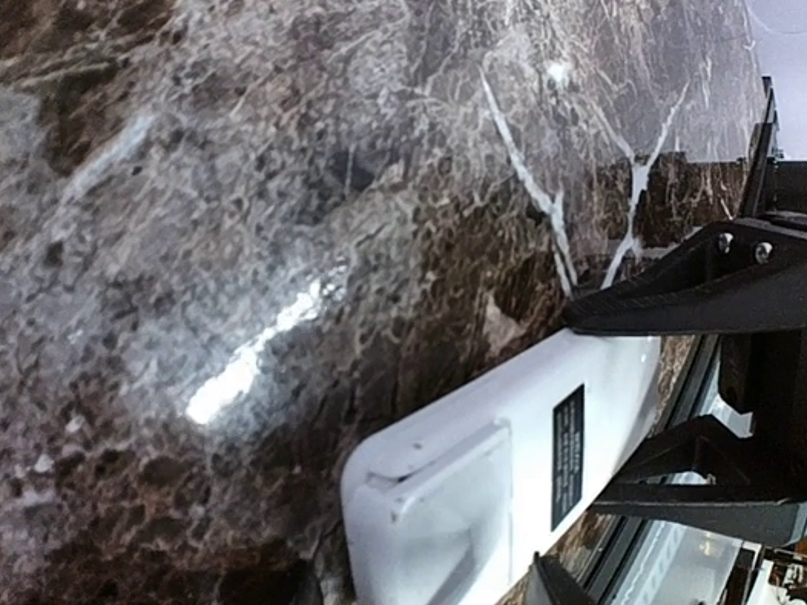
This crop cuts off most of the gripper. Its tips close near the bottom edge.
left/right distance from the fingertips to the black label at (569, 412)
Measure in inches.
Right 1.4 in
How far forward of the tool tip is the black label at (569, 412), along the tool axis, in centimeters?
3.8 cm
